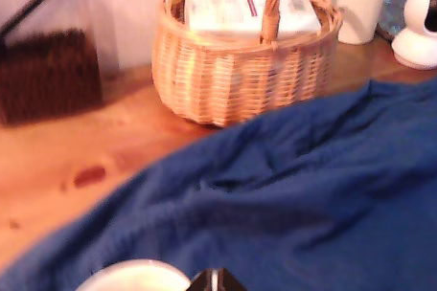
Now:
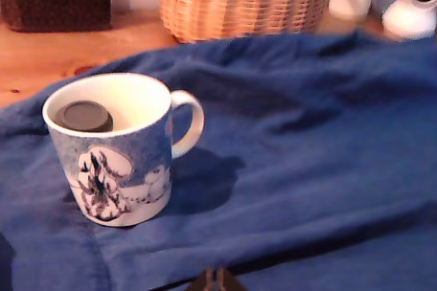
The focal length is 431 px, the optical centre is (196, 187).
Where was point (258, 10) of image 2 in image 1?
[264, 89]
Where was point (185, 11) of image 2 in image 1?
[184, 92]
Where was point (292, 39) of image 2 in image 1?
[305, 114]
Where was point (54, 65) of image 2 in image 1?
[50, 175]
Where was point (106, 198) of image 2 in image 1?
out of view
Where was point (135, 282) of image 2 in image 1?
out of view
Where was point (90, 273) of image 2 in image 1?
out of view
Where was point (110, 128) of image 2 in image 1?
out of view
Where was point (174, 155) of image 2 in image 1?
out of view
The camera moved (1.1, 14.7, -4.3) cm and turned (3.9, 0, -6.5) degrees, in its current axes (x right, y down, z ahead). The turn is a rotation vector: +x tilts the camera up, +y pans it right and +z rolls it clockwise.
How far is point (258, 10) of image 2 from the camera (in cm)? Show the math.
Match in image 1: (264, 89)
Lens distortion: small
Corrected for the turn = (264, 89) rotated by (-3.9, 0, 6.5) degrees = (272, 128)
Disparity in y = 128 - 10 = 118 px
Pixels from centre = 128 - 187 = -59 px
Depth = (focal length * move down - pixels from centre * move ahead) / disparity = (431 * 14.7 - (-59) * (-4.3)) / 118 = (6335.7 - 253.7) / 118 = 6082 / 118 = 51.5 cm
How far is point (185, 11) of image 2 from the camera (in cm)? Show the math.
Match in image 1: (184, 92)
Lens distortion: small
Corrected for the turn = (184, 92) rotated by (-3.9, 0, 6.5) degrees = (193, 122)
Disparity in y = 122 - 11 = 111 px
Pixels from centre = 122 - 187 = -65 px
Depth = (focal length * move down - pixels from centre * move ahead) / disparity = (431 * 14.7 - (-65) * (-4.3)) / 111 = (6335.7 - 279.5) / 111 = 6056.2 / 111 = 54.6 cm
